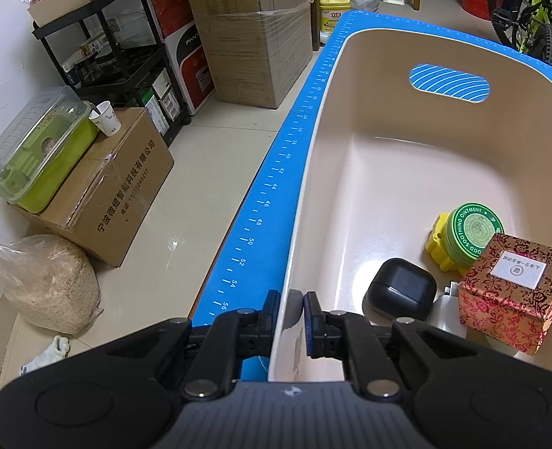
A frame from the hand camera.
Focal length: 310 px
pixel (425, 267) camera range	22 cm
measured depth of pixel (225, 45)	83 cm
depth of pixel (480, 234)	18 cm
distance pixel (65, 215) to pixel (425, 267)	71 cm
